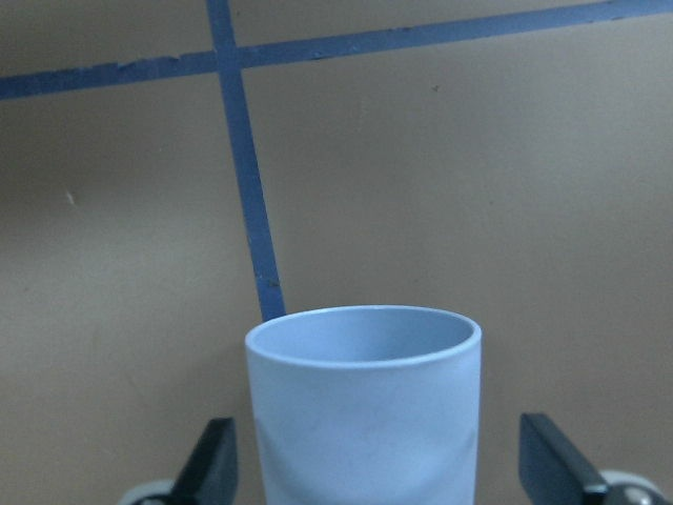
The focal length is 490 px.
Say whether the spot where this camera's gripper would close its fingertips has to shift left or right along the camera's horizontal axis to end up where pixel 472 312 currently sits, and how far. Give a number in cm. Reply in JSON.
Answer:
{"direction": "right", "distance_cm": 4.8}

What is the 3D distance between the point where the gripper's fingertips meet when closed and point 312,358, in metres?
0.041

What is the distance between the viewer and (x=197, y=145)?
0.697 ft

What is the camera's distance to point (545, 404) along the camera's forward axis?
0.219 metres

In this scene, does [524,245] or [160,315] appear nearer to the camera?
[160,315]

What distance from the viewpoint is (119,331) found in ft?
0.661

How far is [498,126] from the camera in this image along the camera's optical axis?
230 mm

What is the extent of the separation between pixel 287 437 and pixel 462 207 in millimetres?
130

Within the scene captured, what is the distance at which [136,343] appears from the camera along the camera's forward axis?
0.663 feet

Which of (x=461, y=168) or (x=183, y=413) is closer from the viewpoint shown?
(x=183, y=413)

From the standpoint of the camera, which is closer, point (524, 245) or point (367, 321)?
point (367, 321)

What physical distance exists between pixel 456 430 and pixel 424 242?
92 mm

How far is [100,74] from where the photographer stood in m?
0.211

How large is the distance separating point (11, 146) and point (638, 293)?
28.7cm

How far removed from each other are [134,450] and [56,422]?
0.033 m

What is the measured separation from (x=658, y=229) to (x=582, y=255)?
42 mm

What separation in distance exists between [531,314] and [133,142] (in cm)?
19.2

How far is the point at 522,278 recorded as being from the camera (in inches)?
8.80

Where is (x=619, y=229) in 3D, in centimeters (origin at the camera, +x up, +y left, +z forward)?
(1.2, -13.4, 23.2)

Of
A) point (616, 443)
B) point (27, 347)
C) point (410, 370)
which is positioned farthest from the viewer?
point (616, 443)

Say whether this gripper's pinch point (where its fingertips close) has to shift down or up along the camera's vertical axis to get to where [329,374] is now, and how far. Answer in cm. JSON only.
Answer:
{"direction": "up", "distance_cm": 2.4}

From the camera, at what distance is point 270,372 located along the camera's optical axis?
14.6 centimetres

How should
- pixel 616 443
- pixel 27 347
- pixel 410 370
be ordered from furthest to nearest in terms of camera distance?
pixel 616 443 > pixel 27 347 > pixel 410 370

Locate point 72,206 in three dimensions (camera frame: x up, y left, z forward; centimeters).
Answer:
(2.0, 11.1, 20.4)

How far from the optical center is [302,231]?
0.214 meters

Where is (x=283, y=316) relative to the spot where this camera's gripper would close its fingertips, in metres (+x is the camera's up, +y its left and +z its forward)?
(0.033, 0.034, 0.035)

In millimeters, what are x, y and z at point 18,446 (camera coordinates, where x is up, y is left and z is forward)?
(-77, 127, 193)
